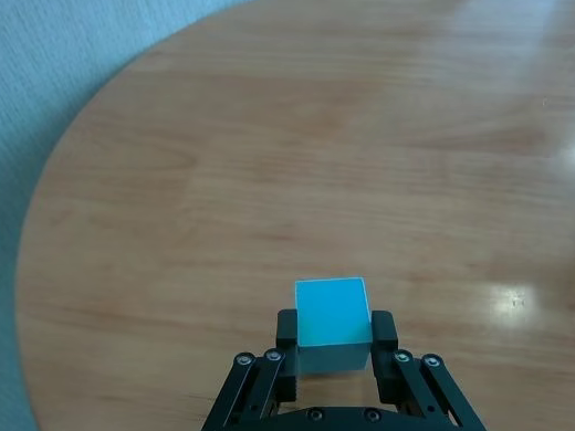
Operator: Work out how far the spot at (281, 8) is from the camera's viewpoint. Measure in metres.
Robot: 0.45
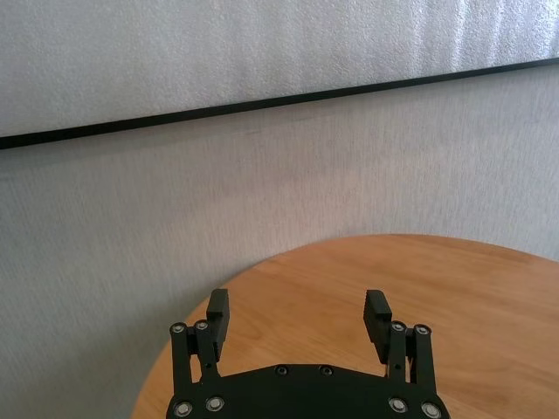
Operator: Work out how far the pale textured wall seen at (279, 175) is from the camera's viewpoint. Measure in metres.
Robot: 0.52
